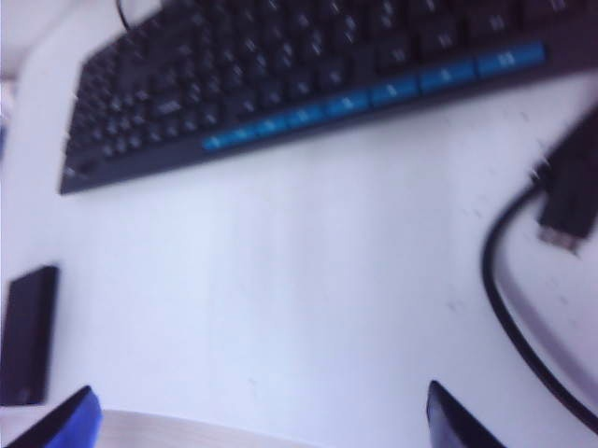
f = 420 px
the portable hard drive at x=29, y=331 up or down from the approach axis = down
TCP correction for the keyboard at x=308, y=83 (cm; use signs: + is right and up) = [+0.8, +3.1]
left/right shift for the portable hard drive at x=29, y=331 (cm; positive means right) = -23.3
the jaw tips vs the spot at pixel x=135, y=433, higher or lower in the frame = higher
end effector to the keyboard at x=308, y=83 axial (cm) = 15.1
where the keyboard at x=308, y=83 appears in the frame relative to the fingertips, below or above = above
